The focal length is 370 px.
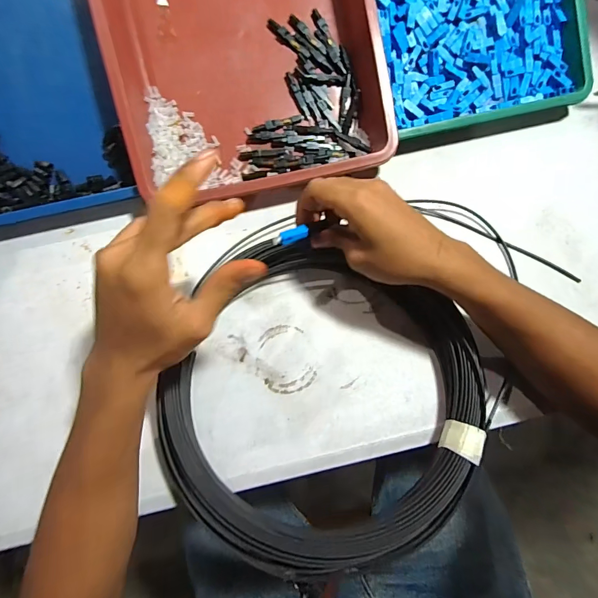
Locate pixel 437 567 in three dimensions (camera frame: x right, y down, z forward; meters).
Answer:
(0.164, 0.318, 0.440)

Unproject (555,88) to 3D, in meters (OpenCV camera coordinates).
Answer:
(0.288, -0.236, 0.416)

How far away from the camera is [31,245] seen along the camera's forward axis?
40.0cm

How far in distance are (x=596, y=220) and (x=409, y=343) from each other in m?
0.24

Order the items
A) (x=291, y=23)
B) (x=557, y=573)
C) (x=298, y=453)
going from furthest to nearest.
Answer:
(x=557, y=573)
(x=291, y=23)
(x=298, y=453)

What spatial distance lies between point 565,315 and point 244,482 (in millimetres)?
291

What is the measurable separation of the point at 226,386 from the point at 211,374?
0.02 metres

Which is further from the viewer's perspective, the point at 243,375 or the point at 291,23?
the point at 291,23

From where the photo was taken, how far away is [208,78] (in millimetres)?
408

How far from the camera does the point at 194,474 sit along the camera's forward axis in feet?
0.96

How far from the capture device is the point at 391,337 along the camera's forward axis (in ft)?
1.18

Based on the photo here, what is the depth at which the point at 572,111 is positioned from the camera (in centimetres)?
43.6

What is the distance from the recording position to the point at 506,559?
45.9 cm

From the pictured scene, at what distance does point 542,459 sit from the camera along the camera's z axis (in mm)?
936

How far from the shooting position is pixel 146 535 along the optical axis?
0.87 metres

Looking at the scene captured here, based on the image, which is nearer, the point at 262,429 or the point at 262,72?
the point at 262,429

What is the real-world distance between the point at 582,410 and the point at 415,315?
0.483 ft

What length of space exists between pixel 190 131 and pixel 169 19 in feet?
0.39

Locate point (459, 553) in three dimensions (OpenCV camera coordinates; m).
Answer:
(0.191, 0.303, 0.442)

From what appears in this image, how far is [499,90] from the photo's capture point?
1.366 ft

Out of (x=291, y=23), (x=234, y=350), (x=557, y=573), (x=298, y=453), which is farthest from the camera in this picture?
(x=557, y=573)

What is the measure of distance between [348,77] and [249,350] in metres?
0.32

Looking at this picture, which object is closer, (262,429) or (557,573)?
(262,429)
